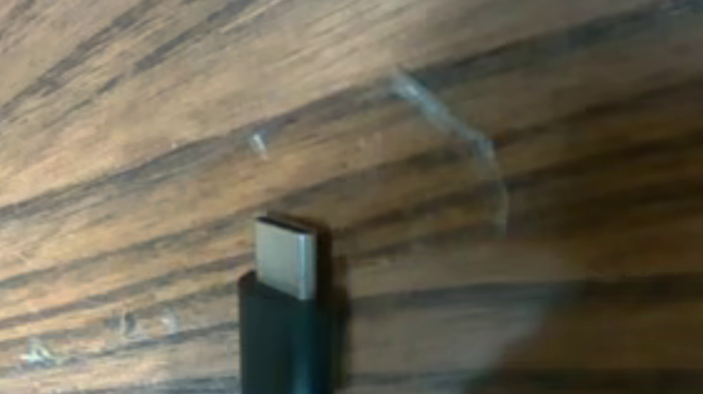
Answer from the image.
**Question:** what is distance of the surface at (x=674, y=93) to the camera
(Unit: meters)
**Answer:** 0.065 m

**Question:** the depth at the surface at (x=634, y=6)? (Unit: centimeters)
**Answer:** 6.4 cm

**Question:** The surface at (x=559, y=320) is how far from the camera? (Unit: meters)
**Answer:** 0.078 m

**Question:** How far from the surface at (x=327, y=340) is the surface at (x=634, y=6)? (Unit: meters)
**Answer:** 0.046 m

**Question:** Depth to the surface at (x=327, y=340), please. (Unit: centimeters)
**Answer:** 8.9 cm

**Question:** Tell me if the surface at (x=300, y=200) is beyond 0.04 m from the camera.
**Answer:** yes

